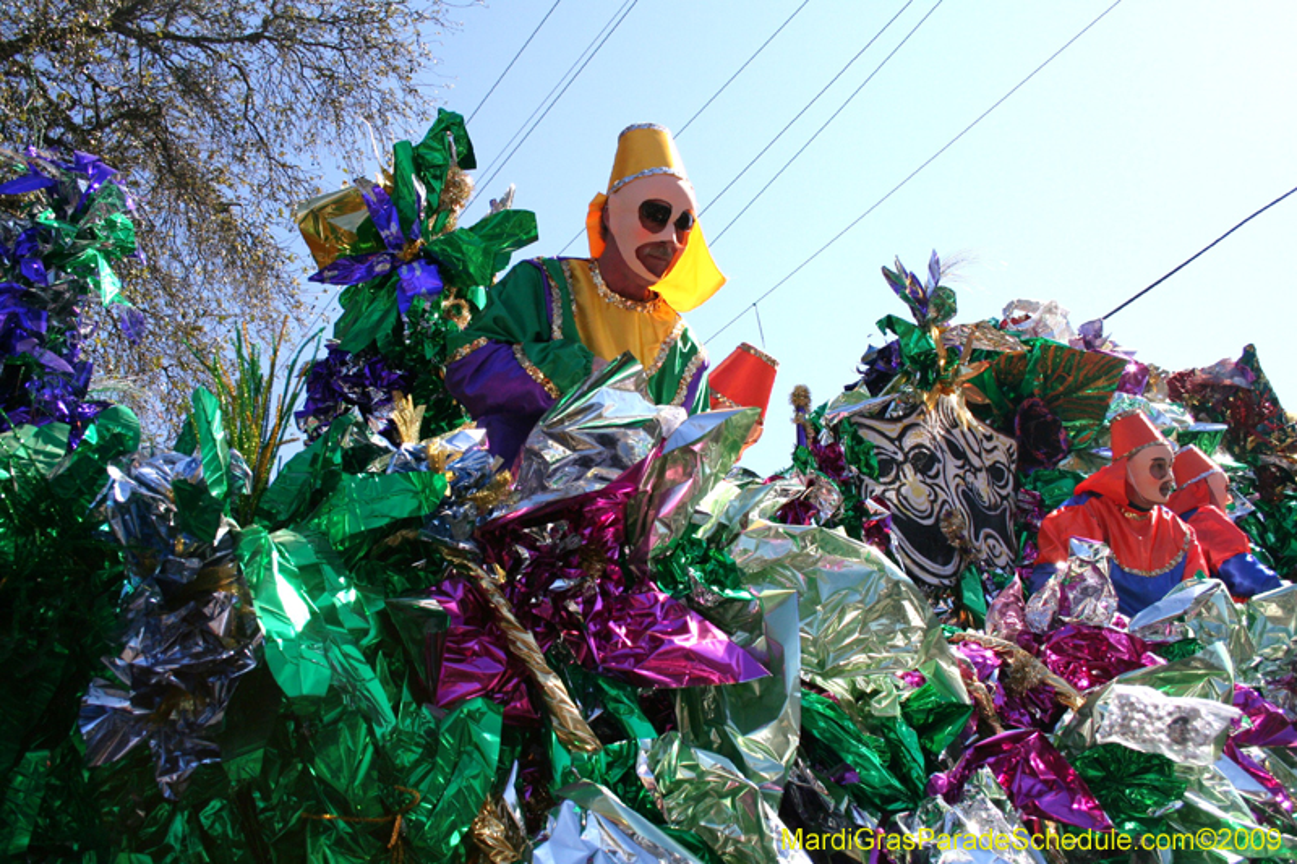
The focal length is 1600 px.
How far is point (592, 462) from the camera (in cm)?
304.2
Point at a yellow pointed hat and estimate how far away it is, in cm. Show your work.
Pixel: (647, 162)
Opposite edges: (623, 130), (697, 307)
Size in the image = √((697 − 623)² + (307 − 130)²) = 192 px
Real size ≈ 50.9 cm
Depth = focal length × real size / size in the image = 1600 × 50.9 / 192 = 424.2 cm
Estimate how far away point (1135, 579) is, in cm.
567.3
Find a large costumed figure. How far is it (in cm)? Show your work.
Pixel: (595, 302)
Opposite edges: (482, 425), (693, 188)
Size in the image = √((693 − 482)² + (425 − 188)²) = 317 px
Real size ≈ 80.5 cm
Depth = focal length × real size / size in the image = 1600 × 80.5 / 317 = 406.3 cm
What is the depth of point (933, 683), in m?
3.401
